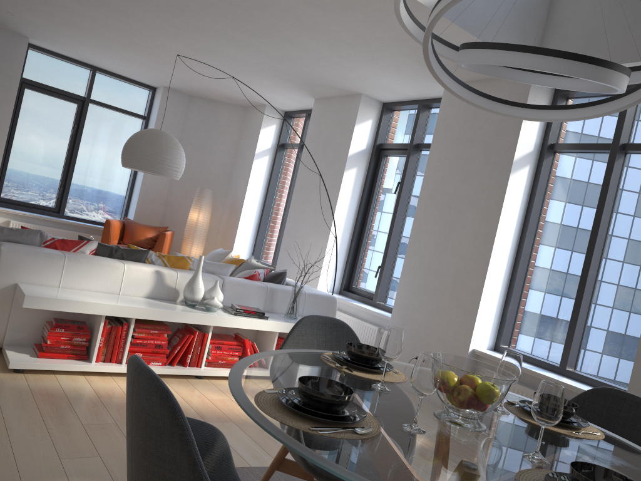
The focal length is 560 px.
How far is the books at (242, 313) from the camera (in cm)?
446.7
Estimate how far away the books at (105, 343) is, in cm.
384.0
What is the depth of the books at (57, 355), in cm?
372.7
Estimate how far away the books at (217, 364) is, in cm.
438.3
